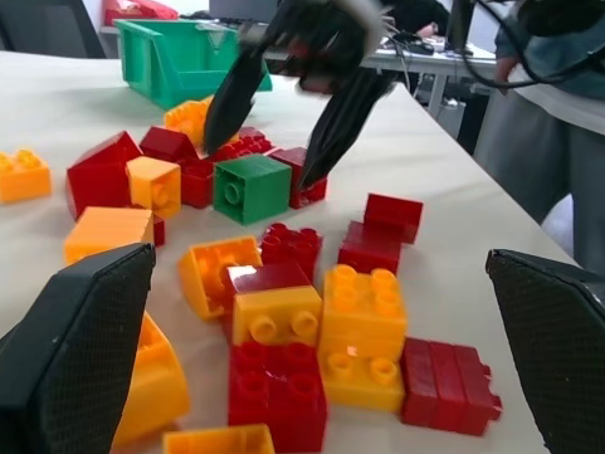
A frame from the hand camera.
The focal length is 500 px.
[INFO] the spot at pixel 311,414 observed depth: 16.1 centimeters
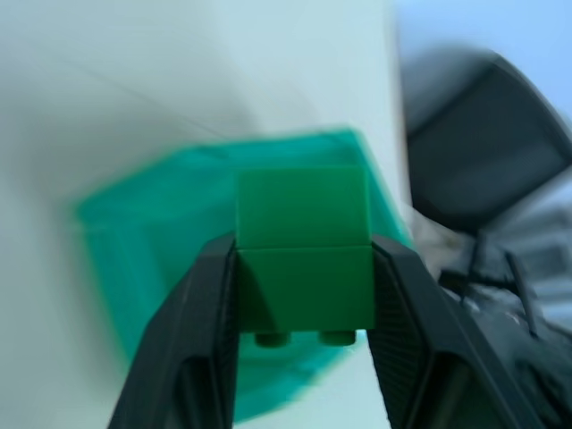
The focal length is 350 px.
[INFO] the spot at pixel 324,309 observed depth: 7.8 centimeters
